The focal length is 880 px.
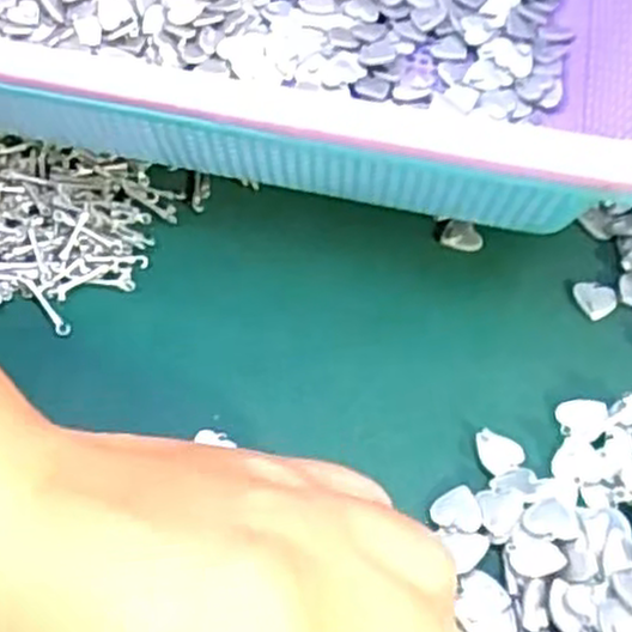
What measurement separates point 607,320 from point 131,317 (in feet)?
0.470

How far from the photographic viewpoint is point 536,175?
0.207 metres

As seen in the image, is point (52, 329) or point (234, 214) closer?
point (52, 329)

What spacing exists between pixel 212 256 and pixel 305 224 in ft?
0.106

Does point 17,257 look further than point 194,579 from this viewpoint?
Yes

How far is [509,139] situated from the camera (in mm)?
212

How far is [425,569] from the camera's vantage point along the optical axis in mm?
188

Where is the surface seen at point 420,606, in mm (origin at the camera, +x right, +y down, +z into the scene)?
(19, 55, 183)

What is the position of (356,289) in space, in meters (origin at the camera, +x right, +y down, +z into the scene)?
(0.012, -0.009, 0.279)

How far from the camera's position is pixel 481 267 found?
29.1cm

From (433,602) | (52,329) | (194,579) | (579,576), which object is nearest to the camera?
(194,579)

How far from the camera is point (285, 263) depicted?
28.2 centimetres

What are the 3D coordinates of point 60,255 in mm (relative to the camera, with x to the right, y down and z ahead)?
(-80, -19, 269)

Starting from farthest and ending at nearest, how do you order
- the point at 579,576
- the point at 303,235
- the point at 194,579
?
the point at 303,235, the point at 579,576, the point at 194,579

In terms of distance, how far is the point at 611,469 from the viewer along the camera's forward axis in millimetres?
249

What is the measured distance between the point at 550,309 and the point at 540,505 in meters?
0.068

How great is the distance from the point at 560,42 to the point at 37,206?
7.45 inches

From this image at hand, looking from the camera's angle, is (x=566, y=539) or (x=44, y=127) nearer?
(x=566, y=539)

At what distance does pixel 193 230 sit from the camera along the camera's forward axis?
286 millimetres

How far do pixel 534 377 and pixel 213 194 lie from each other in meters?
0.114

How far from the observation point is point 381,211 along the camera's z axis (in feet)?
0.950

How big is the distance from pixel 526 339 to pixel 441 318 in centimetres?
2.5
